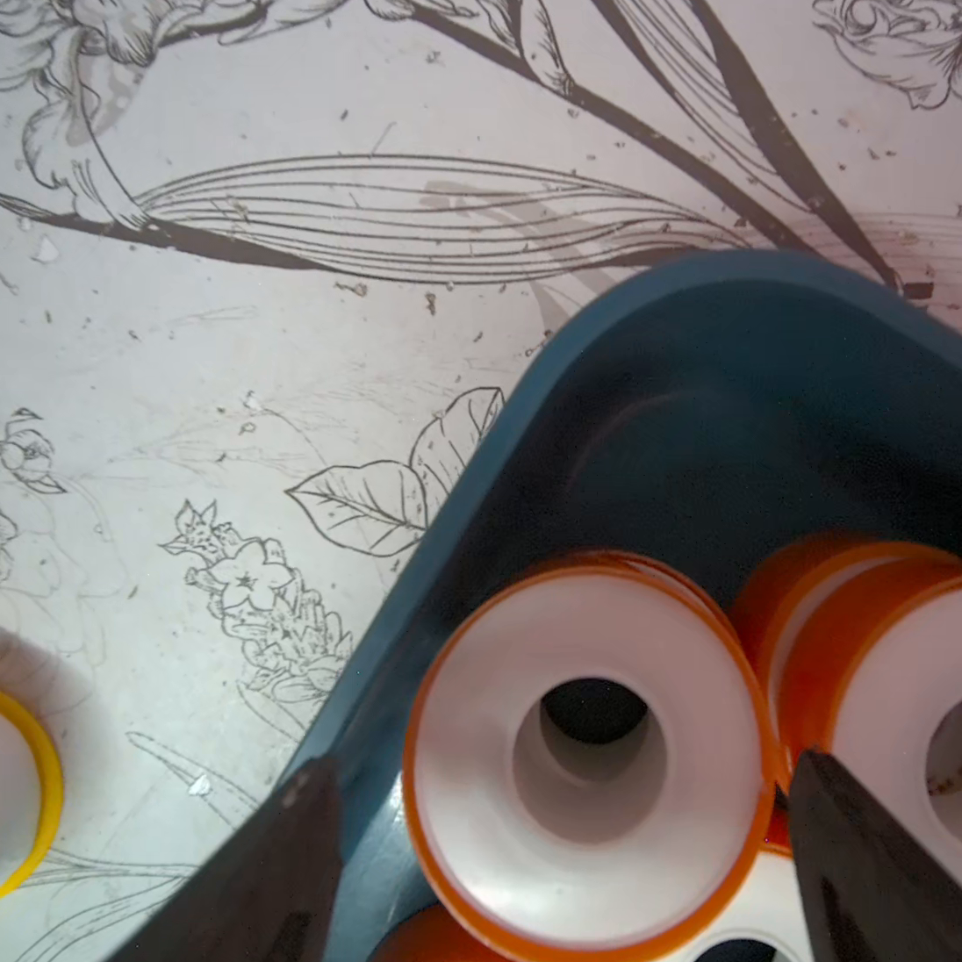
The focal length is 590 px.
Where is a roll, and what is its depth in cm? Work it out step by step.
Location: (584, 848)
Endpoints: (404, 768), (771, 768)
Size in pixels = 771 − 404 = 367 px
True size ≈ 7.2 cm
Distance = focal length × true size ÷ size in pixels = 590 × 7.2 ÷ 367 = 11.6 cm
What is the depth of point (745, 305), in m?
0.119
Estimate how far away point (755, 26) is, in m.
0.179
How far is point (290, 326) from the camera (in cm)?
17.2
